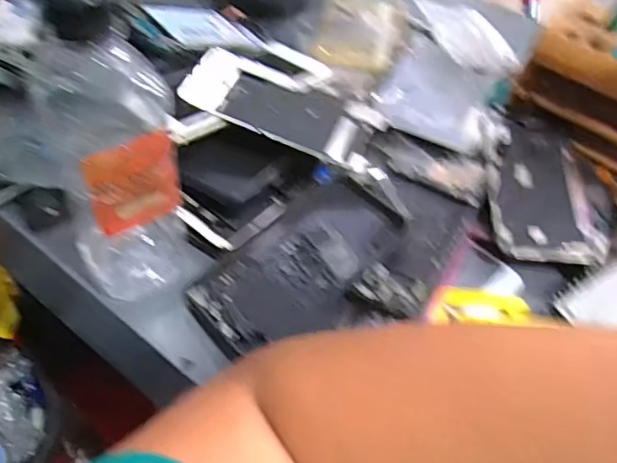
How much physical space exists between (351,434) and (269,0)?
18.81 inches

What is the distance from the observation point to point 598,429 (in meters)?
0.185

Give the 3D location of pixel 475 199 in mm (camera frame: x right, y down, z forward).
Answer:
(122, -23, 416)

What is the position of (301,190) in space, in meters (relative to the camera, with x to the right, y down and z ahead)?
(-0.005, -0.030, 0.408)

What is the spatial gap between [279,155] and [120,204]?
0.474 ft

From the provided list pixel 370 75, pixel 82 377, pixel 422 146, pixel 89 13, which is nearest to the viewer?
pixel 89 13

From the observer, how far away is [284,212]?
0.402 metres

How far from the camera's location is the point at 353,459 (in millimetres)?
211

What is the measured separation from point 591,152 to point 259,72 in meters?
0.263

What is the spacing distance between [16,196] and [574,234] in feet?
1.292

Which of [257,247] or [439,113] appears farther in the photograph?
[439,113]

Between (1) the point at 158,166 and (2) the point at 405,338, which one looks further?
(1) the point at 158,166

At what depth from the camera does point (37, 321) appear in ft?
2.259

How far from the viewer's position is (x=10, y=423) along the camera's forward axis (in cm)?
64.5

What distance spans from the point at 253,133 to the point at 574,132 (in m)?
0.253

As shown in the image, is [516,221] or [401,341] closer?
[401,341]

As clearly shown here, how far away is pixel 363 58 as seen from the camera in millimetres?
513

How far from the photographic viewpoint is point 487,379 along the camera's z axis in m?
0.201

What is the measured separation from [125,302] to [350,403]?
0.198 m

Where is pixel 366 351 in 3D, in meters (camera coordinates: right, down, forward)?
(0.023, 0.047, 0.222)

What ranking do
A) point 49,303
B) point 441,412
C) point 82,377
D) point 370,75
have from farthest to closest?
point 82,377, point 49,303, point 370,75, point 441,412

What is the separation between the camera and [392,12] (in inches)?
23.01

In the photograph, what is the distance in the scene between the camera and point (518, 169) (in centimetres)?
43.1
